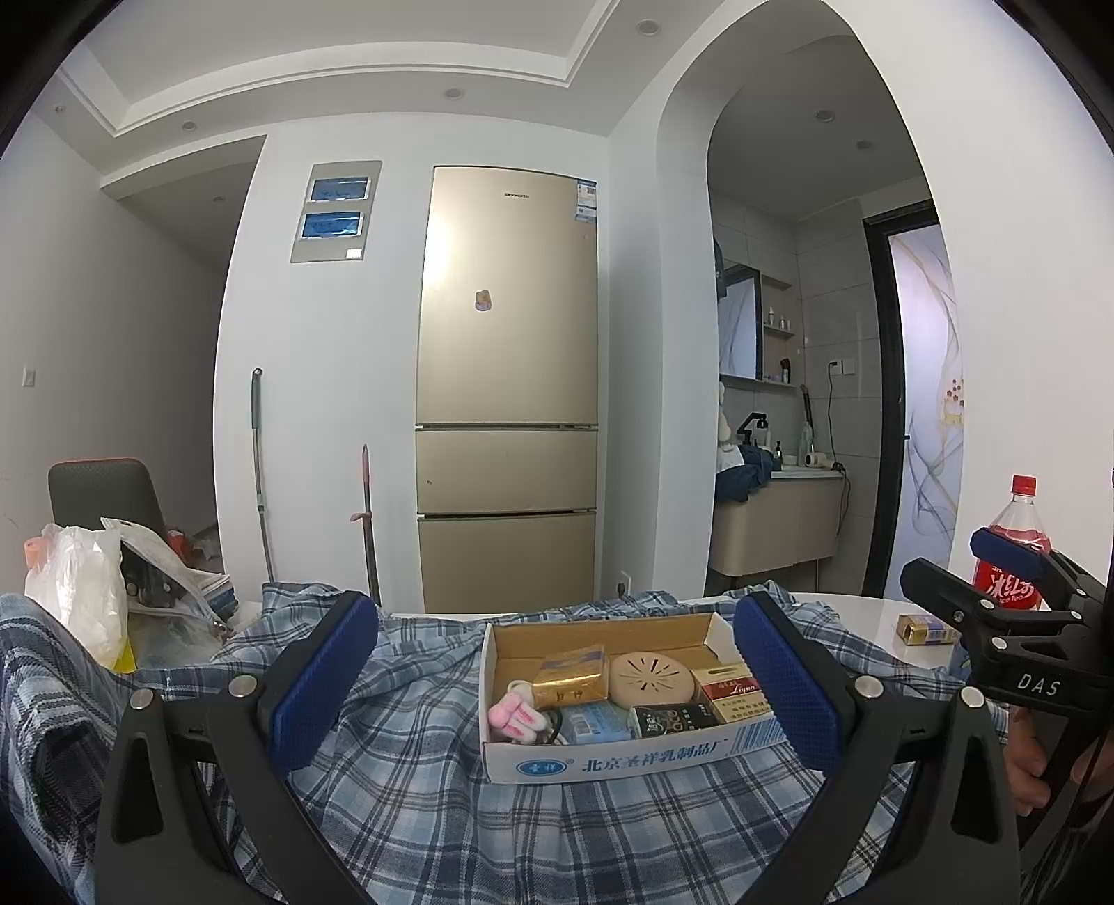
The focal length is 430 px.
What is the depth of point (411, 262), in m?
1.51
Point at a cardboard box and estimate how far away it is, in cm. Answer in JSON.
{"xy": [697, 639], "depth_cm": 42.3}
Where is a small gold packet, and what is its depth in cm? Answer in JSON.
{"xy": [574, 677], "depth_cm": 28.4}
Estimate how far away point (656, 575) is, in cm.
146.1
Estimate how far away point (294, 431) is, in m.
1.46
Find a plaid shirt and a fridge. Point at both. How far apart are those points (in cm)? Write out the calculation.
Plaid shirt: pixel (396, 790), depth: about 20.8 cm
Fridge: pixel (508, 384), depth: about 117.0 cm
Gap across the image: about 44.8 cm
Depth gap = 117.0 - 20.8 = 96.2 cm
Total distance = sqrt(gap across the image^2 + depth gap^2) = sqrt(44.8^2 + 96.2^2) = 106.1 cm
